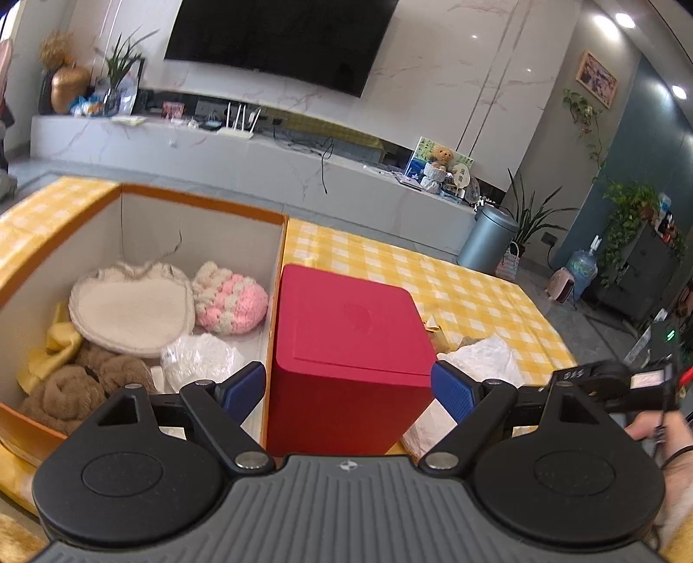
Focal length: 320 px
Could you estimate how far the spot at pixel [221, 234] is from the camera? Measure in feet. Round it. Reply in plain English. The depth is 1 ft.
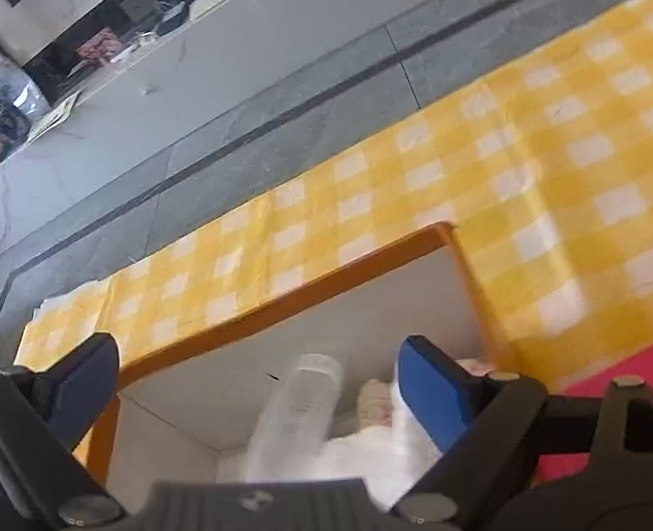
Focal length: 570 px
Could you estimate how far the spot at pixel [652, 148] is from the camera? Measure in feet. Round it. Reply in plain English. The depth is 1 ft.
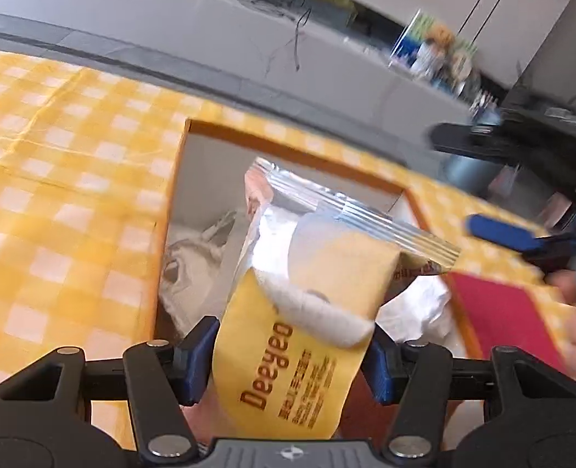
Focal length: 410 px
Could you estimate how far the spot at pixel [215, 90] is from the camera? Measure in feet. Round it. Reply in plain English. The depth is 5 ft.
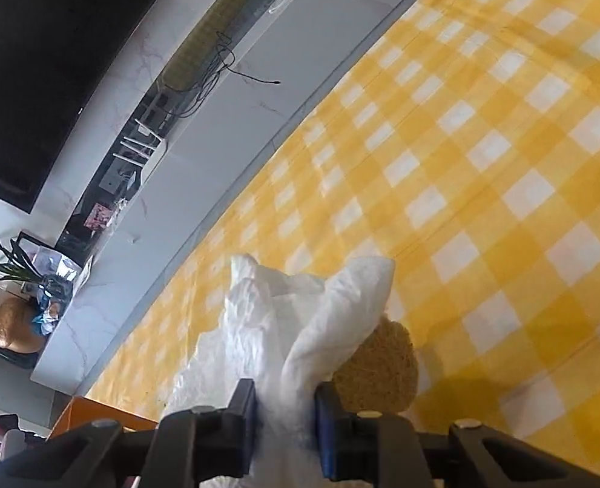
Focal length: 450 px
Could you estimate how far the spot at pixel [54, 327] is from the camera? Measure in feet. Round it. Reply in plain English. The depth is 7 ft.
